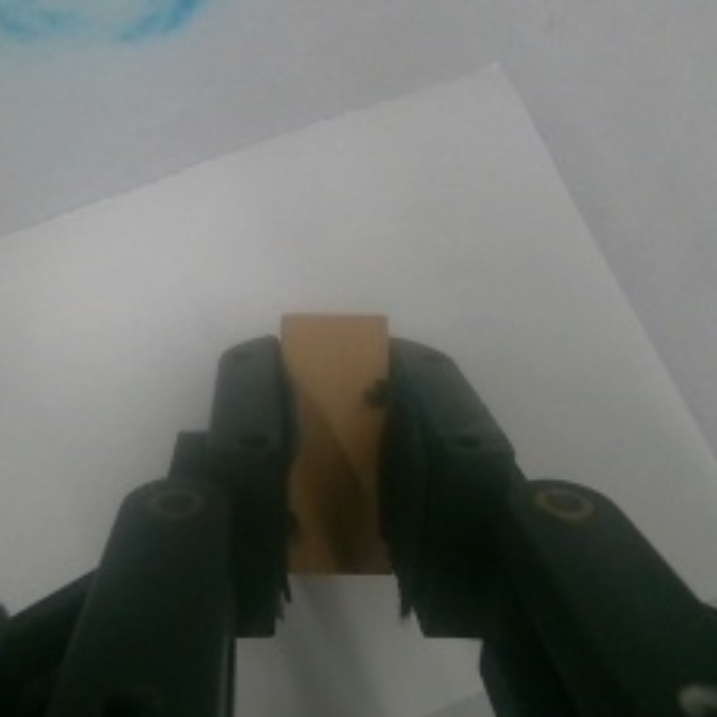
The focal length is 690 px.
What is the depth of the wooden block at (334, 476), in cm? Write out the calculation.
Real size ≈ 3.6 cm
Edge pixels: (334, 314), (334, 573)
Size in pixels = 573 - 314 = 259 px
Depth = focal length · real size / size in pixels = 690 · 3.6 / 259 = 9.6 cm
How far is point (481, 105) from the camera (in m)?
0.13
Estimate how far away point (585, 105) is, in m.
0.13
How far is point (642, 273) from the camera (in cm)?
12.0
